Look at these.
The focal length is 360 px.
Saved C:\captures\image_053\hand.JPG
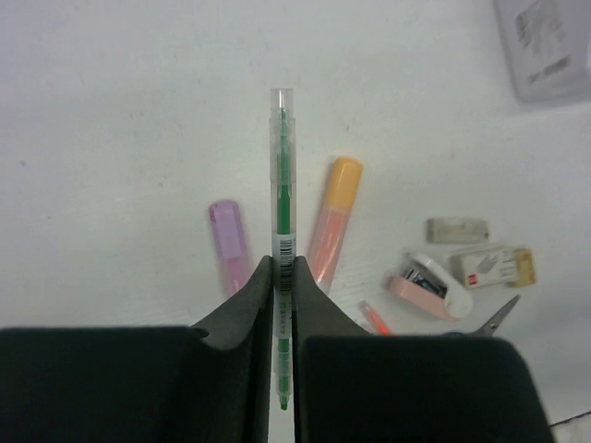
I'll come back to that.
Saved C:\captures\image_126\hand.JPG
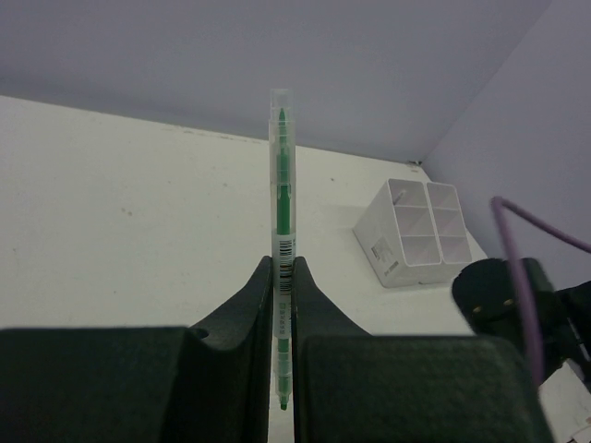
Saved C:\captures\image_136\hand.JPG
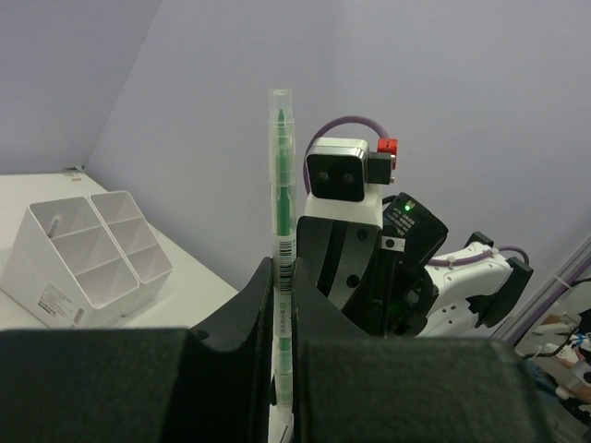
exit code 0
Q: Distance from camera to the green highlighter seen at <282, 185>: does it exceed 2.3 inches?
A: yes
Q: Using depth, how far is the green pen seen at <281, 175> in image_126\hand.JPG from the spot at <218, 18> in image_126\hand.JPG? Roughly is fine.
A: 24 inches
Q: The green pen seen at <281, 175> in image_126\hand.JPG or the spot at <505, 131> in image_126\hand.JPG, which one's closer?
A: the green pen seen at <281, 175> in image_126\hand.JPG
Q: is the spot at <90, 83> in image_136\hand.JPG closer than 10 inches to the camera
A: no
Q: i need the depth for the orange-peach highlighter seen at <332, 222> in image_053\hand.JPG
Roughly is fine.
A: 11 inches
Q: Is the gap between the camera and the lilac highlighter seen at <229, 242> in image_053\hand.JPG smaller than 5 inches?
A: no
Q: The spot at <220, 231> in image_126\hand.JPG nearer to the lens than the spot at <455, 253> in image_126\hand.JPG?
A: yes
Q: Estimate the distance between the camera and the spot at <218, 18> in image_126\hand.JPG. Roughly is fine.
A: 24 inches
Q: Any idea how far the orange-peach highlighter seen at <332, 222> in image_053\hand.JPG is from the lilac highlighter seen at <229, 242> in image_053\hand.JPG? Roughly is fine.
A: 3 inches
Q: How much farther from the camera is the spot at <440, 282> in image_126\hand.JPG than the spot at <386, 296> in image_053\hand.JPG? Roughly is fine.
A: 16 inches
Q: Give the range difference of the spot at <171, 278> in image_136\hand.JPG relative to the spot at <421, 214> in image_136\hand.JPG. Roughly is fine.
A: 16 inches
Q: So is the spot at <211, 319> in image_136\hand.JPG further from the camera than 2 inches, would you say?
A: yes
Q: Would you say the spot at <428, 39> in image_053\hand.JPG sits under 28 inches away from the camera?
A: yes
